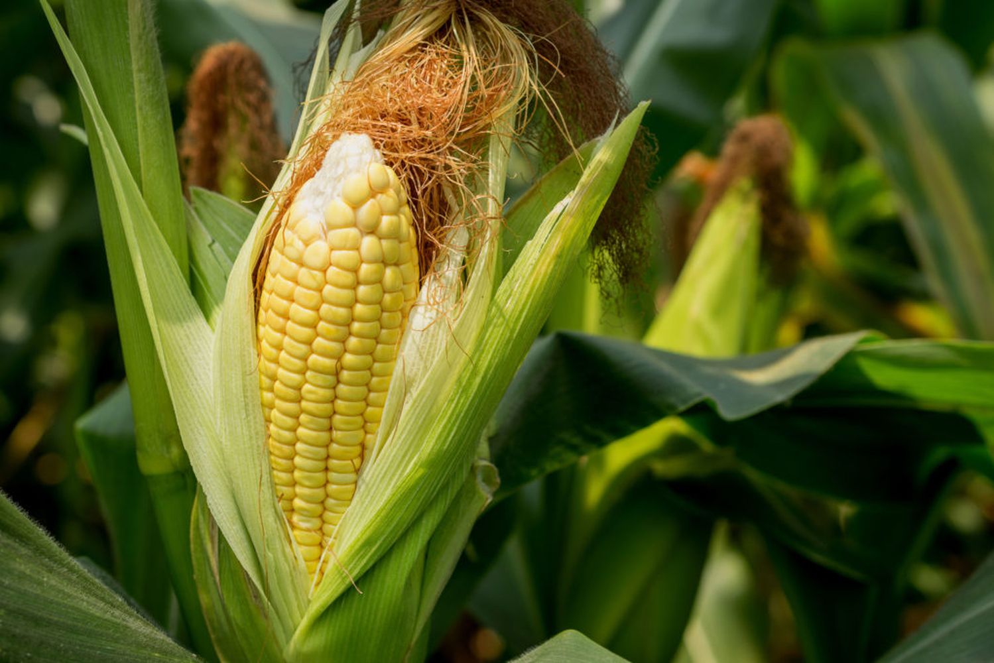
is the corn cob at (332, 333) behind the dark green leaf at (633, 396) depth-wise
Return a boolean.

false

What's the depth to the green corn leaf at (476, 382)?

48.3 centimetres

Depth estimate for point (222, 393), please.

49.4 centimetres

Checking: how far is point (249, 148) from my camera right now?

68.4 centimetres

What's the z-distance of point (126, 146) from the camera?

51.0 centimetres

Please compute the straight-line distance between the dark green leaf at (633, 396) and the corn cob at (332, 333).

17.7 centimetres

